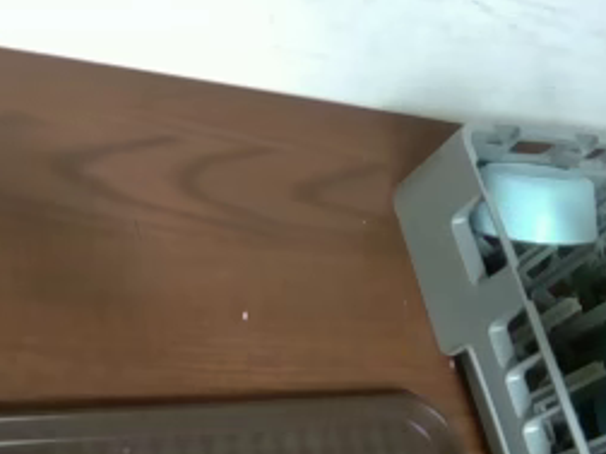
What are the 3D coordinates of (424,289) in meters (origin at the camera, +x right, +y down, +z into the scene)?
(0.102, 0.053, 0.659)

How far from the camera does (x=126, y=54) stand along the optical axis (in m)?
0.640

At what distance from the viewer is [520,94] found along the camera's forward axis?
2.558 feet

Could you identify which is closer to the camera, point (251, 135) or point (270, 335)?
point (270, 335)

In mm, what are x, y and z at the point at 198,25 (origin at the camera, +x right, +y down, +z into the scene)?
(-83, -158, 628)

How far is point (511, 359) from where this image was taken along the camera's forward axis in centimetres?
58.0

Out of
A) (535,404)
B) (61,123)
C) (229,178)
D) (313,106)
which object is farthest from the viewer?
(313,106)

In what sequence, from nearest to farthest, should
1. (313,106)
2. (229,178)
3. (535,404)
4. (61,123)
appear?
(535,404) → (61,123) → (229,178) → (313,106)

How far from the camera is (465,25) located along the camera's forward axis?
677 millimetres

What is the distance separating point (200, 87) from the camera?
677mm

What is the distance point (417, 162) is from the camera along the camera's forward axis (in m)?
0.747

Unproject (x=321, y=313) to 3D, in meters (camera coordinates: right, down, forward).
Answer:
(0.014, 0.068, 0.608)

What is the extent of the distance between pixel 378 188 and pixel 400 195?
0.022 m

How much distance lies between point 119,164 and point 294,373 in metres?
0.207

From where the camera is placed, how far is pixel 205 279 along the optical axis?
0.578 meters

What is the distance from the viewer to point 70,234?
0.550 meters

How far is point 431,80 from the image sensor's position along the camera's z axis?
0.734 m

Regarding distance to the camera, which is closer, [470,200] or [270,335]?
[270,335]

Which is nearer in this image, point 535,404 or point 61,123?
point 535,404

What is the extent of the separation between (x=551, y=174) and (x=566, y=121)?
218 mm

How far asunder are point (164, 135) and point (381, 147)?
0.209 metres

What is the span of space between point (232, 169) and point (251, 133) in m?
0.046

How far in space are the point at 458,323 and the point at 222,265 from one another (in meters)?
0.193
